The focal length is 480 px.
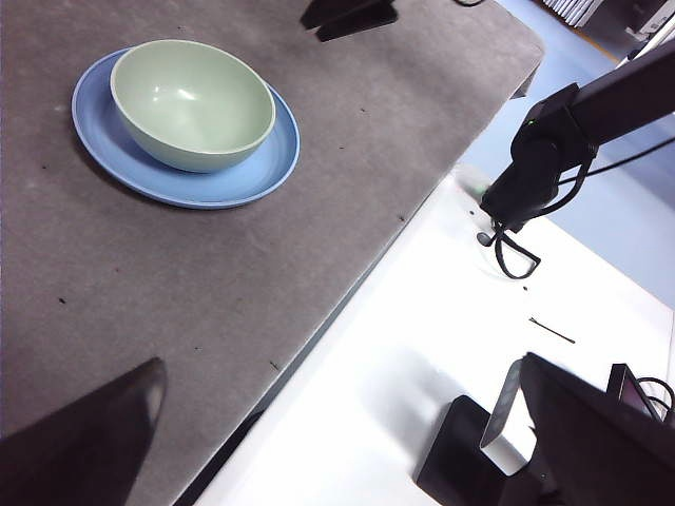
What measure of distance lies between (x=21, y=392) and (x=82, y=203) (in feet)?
0.50

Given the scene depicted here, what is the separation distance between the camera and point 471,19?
2.744 ft

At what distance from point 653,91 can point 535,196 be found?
0.14m

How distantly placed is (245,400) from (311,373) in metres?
0.06

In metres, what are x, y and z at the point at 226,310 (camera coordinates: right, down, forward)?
(-0.095, 0.046, 0.383)

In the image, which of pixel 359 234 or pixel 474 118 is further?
pixel 474 118

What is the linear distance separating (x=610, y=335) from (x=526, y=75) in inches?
18.46

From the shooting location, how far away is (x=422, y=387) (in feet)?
1.37

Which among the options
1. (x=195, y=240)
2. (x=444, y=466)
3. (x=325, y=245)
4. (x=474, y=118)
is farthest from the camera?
(x=474, y=118)

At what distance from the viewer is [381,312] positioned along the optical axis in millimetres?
442

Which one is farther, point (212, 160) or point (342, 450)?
point (212, 160)

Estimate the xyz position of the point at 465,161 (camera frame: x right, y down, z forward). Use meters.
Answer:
(0.153, -0.117, 0.610)

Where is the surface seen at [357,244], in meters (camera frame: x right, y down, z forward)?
(0.011, -0.009, 0.472)

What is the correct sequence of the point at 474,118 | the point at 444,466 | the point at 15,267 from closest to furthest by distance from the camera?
1. the point at 15,267
2. the point at 444,466
3. the point at 474,118

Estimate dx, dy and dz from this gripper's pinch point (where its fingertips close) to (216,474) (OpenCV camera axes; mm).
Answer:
(-87, 119, 199)

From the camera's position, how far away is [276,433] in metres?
0.35

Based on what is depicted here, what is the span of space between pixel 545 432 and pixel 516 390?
0.854 feet

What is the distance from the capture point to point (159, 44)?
43.0cm

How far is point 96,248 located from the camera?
1.213 ft

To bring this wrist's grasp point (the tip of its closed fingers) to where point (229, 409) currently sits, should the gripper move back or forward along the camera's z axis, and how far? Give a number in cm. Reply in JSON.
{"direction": "forward", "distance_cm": 22.1}

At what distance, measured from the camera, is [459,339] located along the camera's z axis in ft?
1.51

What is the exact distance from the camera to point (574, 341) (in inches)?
20.45

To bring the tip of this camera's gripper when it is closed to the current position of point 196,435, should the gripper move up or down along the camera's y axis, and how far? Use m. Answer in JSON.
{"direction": "down", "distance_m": 0.095}

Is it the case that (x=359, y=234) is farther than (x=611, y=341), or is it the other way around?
(x=611, y=341)

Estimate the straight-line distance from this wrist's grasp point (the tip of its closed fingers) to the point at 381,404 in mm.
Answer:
289

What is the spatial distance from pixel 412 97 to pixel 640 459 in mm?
618

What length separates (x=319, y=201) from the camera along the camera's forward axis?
1.589 ft
